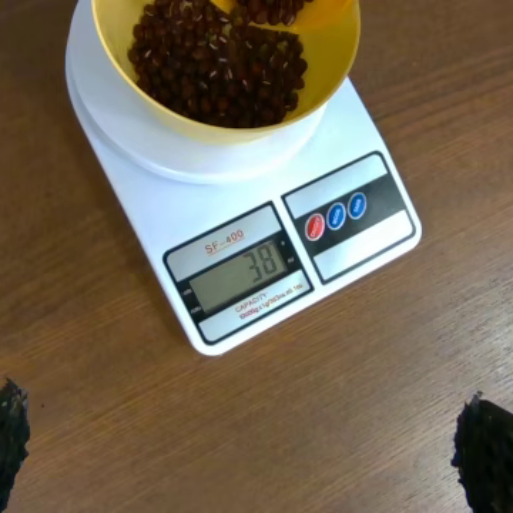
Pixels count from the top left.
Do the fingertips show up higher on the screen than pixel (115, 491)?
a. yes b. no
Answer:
a
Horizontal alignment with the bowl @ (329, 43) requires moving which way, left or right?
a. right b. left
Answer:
a
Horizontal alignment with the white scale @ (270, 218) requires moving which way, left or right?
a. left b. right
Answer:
b
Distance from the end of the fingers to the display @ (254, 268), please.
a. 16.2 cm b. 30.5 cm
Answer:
a
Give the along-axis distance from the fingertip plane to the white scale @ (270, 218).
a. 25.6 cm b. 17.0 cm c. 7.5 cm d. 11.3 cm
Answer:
b
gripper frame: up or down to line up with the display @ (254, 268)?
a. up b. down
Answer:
b
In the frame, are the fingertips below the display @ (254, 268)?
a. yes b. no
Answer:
a
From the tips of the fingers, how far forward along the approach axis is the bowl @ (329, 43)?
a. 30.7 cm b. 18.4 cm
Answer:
b
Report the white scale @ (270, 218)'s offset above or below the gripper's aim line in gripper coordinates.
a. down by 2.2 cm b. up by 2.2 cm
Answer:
a
